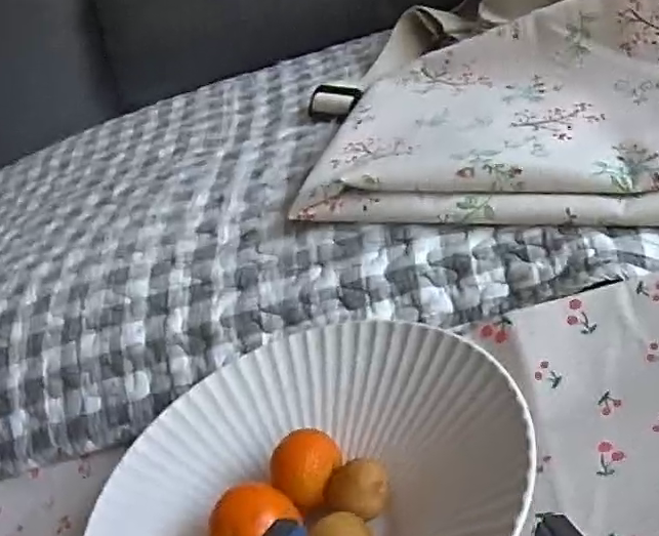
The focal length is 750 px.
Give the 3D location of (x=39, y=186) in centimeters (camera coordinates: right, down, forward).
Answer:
(-32.4, -9.6, 81.1)

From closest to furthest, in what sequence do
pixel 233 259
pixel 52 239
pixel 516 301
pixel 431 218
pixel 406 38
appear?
pixel 516 301, pixel 431 218, pixel 233 259, pixel 52 239, pixel 406 38

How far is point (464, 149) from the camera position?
44.0cm

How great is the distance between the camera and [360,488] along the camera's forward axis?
1.056ft

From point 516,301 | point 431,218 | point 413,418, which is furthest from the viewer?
point 431,218

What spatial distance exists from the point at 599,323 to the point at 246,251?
22.3cm

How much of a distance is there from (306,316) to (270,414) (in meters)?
0.063

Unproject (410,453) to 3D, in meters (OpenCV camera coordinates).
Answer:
(0.036, 0.084, 0.341)

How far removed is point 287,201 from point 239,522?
250 mm

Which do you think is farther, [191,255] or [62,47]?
[62,47]

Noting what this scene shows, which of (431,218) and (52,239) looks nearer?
(431,218)

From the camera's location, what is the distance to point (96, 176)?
0.747m

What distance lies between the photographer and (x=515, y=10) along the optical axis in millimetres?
601

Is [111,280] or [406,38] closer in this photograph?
[111,280]

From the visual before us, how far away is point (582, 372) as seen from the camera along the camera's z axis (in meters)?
0.348

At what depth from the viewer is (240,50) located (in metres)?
0.857

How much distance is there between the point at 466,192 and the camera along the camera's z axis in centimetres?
42.8

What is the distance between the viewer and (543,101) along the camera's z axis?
19.38 inches

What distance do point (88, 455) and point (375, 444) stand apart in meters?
0.204

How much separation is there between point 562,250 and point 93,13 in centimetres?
76.4

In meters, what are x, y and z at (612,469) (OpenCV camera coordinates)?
(0.121, 0.086, 0.304)

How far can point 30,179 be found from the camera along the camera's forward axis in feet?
2.748

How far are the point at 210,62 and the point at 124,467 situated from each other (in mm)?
600
